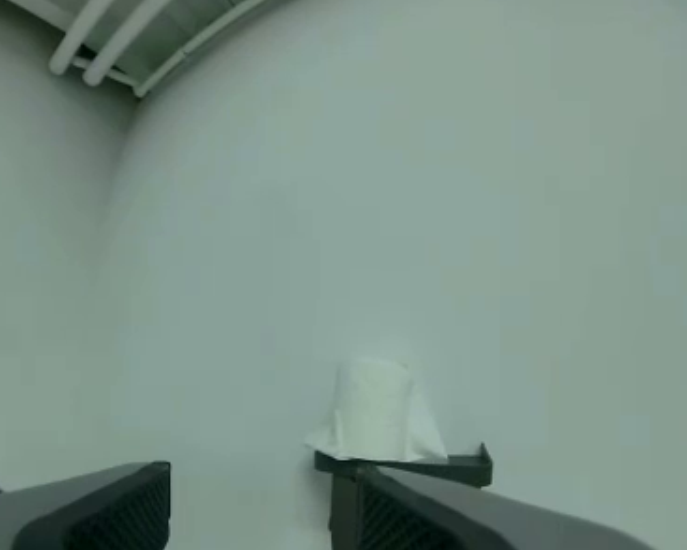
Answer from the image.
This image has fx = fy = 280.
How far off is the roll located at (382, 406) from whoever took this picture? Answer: about 279 millimetres
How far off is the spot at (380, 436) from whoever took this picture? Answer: about 259 millimetres
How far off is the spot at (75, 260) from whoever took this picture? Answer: about 764 millimetres
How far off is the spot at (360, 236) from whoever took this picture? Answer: about 442 millimetres
